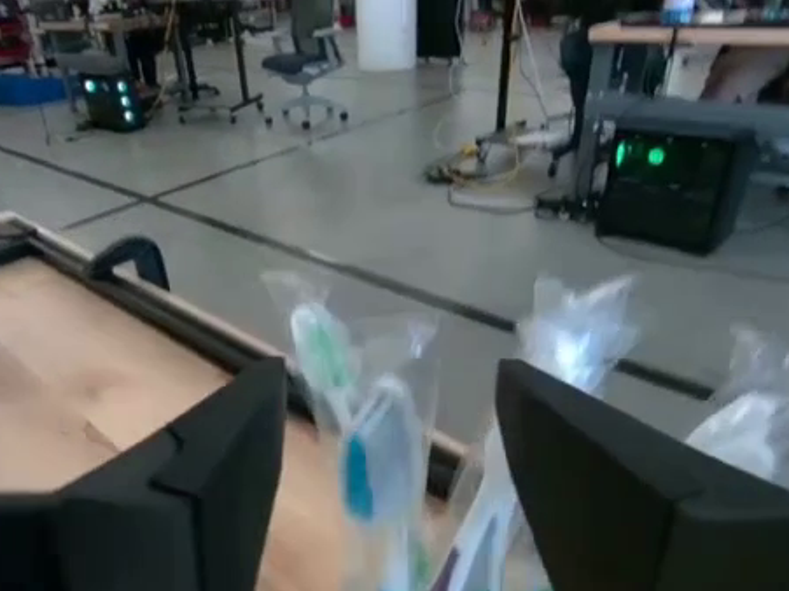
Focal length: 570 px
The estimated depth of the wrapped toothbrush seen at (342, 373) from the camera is 185 mm.
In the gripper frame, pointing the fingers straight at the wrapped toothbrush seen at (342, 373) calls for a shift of 9 mm to the left and 37 mm down.
